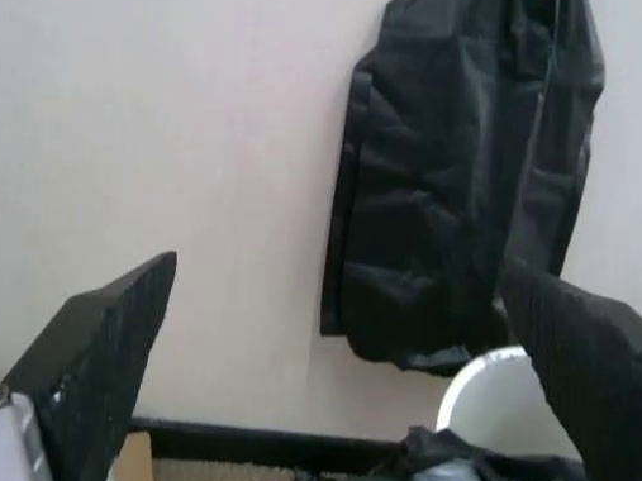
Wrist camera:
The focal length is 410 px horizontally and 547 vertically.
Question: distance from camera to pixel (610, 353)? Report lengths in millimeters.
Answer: roughly 86 mm

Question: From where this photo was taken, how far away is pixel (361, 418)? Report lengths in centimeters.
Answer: roughly 62.3 cm

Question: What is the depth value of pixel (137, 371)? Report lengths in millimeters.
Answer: roughly 98 mm

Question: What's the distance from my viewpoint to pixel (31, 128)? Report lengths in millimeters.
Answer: roughly 431 mm

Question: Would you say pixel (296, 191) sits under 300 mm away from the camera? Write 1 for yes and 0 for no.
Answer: 0

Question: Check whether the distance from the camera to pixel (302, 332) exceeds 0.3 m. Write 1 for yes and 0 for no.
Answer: 1

